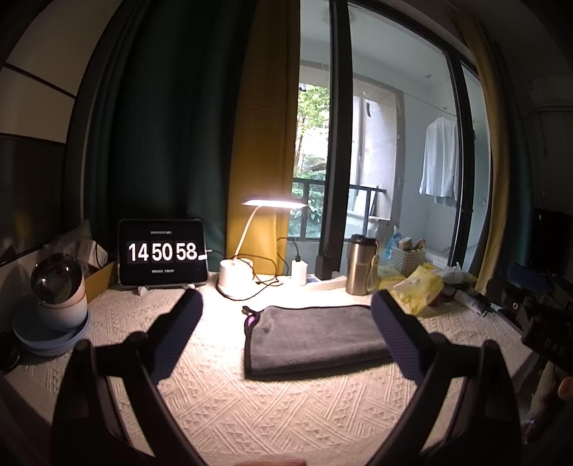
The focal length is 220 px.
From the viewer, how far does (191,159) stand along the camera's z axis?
21.11 inches

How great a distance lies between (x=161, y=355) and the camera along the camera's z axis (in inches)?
2.56

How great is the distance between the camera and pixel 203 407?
19.9 centimetres

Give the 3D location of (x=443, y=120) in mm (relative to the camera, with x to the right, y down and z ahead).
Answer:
(1487, -1038, 1444)

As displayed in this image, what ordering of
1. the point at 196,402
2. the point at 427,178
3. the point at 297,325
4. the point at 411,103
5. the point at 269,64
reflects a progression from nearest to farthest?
1. the point at 196,402
2. the point at 297,325
3. the point at 269,64
4. the point at 427,178
5. the point at 411,103

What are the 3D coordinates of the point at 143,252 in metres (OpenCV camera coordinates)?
(-0.363, 0.052, 0.479)

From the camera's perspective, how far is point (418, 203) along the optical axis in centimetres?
230.8

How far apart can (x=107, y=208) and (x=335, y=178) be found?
0.758 metres

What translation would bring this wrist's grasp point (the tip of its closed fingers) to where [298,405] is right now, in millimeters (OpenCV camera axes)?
(20, 196, 95)

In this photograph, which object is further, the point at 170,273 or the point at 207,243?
the point at 207,243

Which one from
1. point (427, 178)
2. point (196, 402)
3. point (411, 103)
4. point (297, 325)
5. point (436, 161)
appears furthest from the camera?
point (411, 103)

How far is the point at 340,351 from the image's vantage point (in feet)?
1.022

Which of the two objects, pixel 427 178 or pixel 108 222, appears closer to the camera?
pixel 108 222

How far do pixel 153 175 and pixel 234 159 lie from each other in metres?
0.239

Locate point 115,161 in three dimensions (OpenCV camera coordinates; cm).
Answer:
(-49.7, -20.7, 47.9)

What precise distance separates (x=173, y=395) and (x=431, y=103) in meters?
3.270

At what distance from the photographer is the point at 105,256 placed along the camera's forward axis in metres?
0.414

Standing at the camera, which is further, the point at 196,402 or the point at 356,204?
the point at 356,204

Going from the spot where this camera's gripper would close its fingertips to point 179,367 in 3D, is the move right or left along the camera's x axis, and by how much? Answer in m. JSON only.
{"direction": "left", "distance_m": 0.160}

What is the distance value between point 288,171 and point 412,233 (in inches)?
94.39

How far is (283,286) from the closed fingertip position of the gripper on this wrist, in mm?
494

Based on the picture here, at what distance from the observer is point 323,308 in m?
0.484

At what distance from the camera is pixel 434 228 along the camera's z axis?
2252 millimetres

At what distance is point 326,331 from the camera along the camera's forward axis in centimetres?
39.8

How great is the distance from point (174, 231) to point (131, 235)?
0.125 meters

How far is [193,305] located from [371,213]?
8.876ft

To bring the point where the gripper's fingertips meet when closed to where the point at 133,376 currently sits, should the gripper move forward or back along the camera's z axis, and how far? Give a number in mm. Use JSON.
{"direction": "back", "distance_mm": 83}
